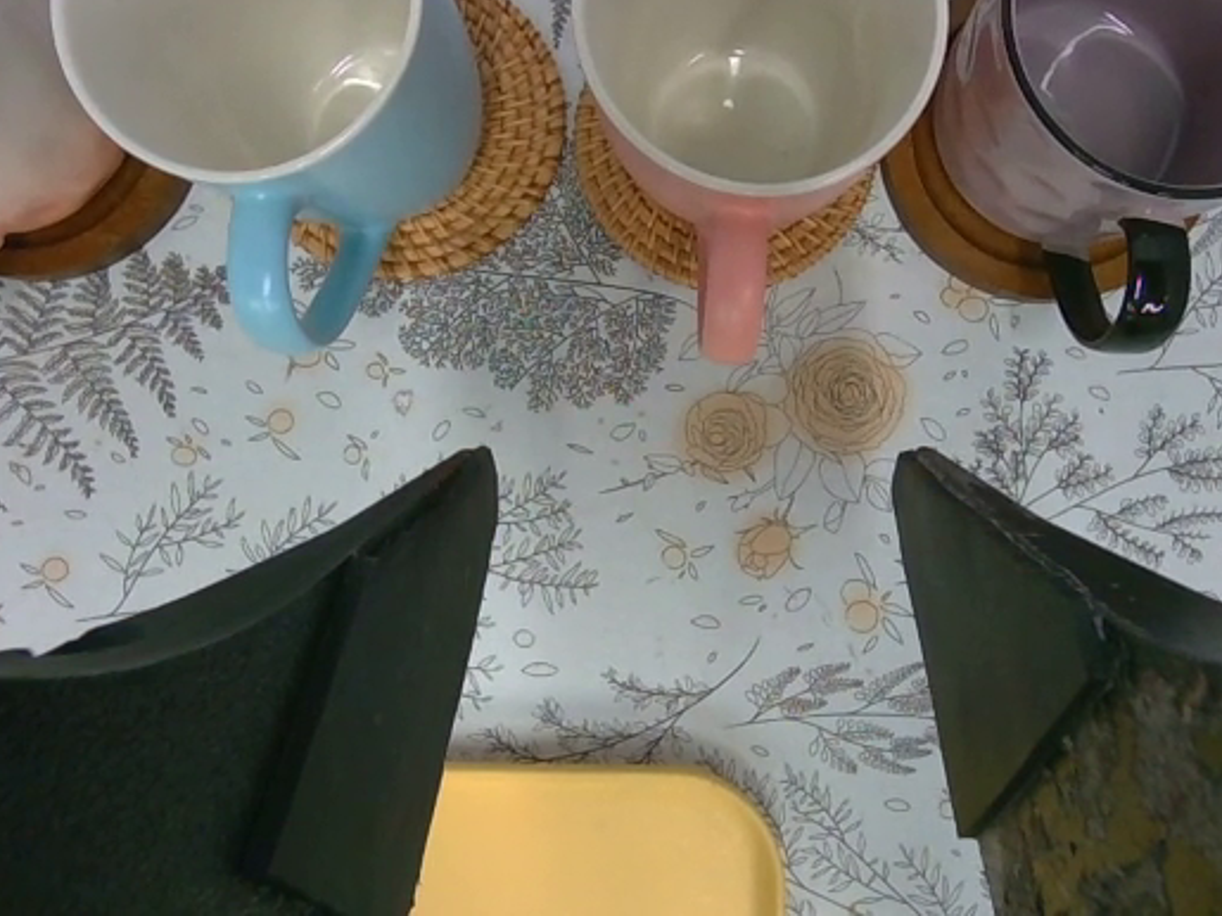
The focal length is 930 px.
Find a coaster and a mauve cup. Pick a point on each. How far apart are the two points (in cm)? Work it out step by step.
Coaster: pixel (504, 191), depth ≈ 30.3 cm
Mauve cup: pixel (1168, 43), depth ≈ 28.7 cm
Offset across the image ≈ 21.4 cm
Depth offset = 30.3 − 28.7 = 1.6 cm
Straight-line distance = √(offset across the image² + depth offset²) = √(21.4² + 1.6²) = 21.5 cm
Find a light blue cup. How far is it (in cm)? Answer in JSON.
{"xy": [259, 36], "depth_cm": 26.6}
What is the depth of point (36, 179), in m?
0.27
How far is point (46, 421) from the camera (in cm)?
30.4
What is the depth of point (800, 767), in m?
0.30
